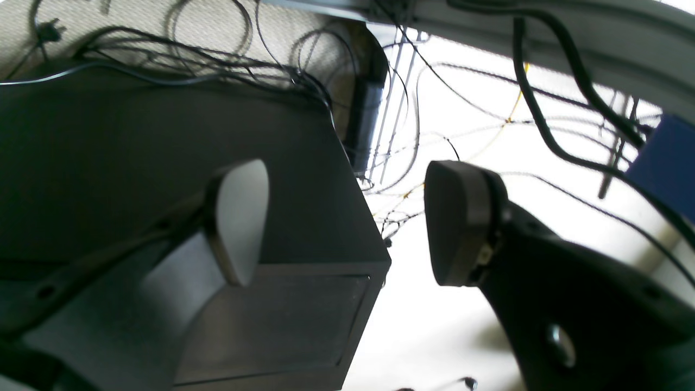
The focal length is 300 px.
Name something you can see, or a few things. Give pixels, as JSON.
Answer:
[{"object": "dark box-like cabinet", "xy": [163, 180]}]

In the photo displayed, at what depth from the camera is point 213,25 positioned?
343 millimetres

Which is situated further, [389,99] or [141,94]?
[389,99]

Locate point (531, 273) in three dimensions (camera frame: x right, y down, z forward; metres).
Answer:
(0.040, 0.017, 0.066)

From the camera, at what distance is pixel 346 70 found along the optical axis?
1.306 feet

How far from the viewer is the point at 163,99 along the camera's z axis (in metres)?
0.322

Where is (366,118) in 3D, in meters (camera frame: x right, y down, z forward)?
(0.020, -0.117, 0.433)

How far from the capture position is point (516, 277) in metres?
0.070

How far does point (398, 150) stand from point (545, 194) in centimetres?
33.6

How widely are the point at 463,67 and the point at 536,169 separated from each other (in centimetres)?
25.8

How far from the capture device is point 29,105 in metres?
0.276

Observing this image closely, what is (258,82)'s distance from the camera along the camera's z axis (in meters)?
0.384

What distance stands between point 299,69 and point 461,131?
0.270m

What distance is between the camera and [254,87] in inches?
15.12

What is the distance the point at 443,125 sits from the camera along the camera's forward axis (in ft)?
1.535

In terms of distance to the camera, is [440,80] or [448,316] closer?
[440,80]

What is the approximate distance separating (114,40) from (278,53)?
180mm

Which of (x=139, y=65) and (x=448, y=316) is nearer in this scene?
(x=139, y=65)
